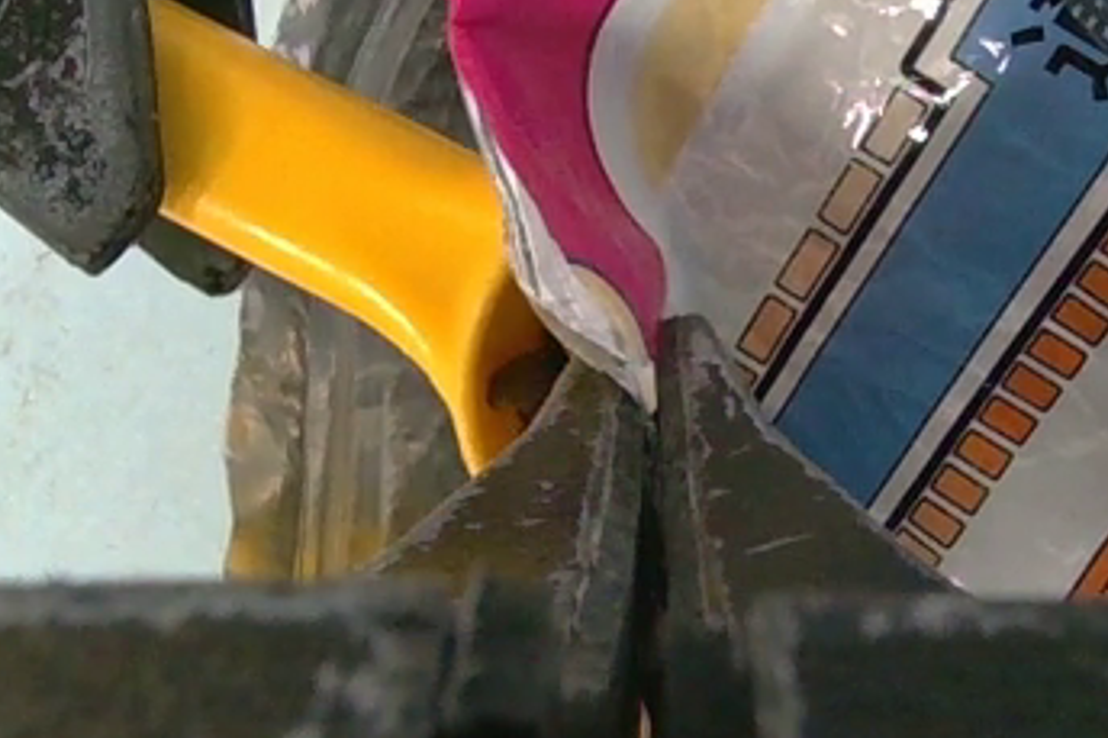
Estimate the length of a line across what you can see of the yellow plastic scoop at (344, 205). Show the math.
Physical size ~ 5.6 cm
Edges: (156, 49), (533, 362)
Apparent size = sqrt((533 - 156)**2 + (362 - 49)**2) = 490 px
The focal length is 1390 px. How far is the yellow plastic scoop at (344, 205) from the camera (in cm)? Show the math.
Distance from the camera = focal length * physical size / apparent size = 1390 * 5.6 / 490 = 15.9 cm
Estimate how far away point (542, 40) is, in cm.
13.0
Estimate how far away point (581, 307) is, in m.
0.126
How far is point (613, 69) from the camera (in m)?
0.132
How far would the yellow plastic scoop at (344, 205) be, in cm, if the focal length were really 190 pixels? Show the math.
Distance from the camera = focal length * physical size / apparent size = 190 * 5.6 / 490 = 2.2 cm
